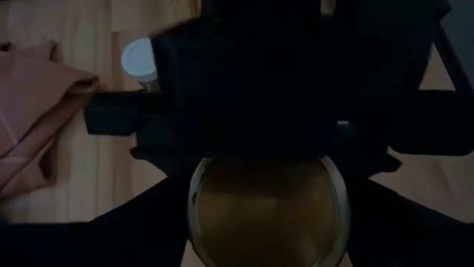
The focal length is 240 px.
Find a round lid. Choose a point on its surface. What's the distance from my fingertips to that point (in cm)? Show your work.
Where the fingertips would meet: at (260, 177), depth ≈ 11.0 cm
Round lid: at (138, 66), depth ≈ 24.1 cm
Ahead = object depth - fingertip depth = 24.1 - 11.0 = 13.1 cm
Right of the fingertips ≈ -11.1 cm
Down from the fingertips ≈ -8.9 cm
Total distance = sqrt(ahead^2 + right^2 + down^2) = sqrt(13.1^2 + (-11.1)^2 + (-8.9)^2) = 19.3 cm
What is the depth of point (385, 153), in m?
0.107
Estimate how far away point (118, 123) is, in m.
0.117
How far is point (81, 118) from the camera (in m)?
0.347
